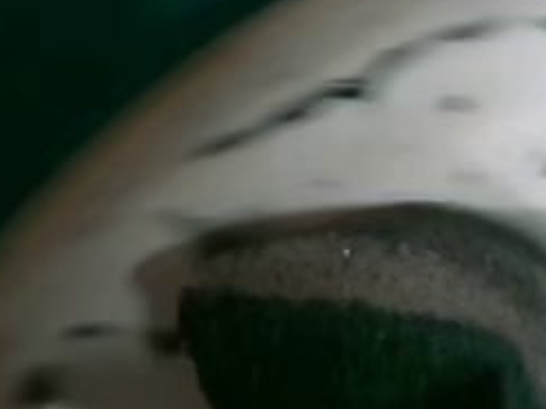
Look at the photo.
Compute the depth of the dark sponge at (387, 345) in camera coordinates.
The camera is separated from the dark sponge at (387, 345) by 83 mm.
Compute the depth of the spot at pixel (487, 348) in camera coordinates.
The camera sees the spot at pixel (487, 348) at a depth of 88 mm.
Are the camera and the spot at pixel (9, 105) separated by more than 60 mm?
yes
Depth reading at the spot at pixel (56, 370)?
From where the picture was taken, the spot at pixel (56, 370) is about 89 mm away.
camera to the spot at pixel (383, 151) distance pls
Looking through the camera, the spot at pixel (383, 151) is about 85 mm away.
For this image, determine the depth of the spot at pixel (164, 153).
The camera is separated from the spot at pixel (164, 153) by 81 mm.
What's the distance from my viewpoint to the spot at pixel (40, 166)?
Seen from the camera, the spot at pixel (40, 166) lies at a depth of 80 mm.
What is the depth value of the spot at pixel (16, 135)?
The range from the camera to the spot at pixel (16, 135) is 79 mm.
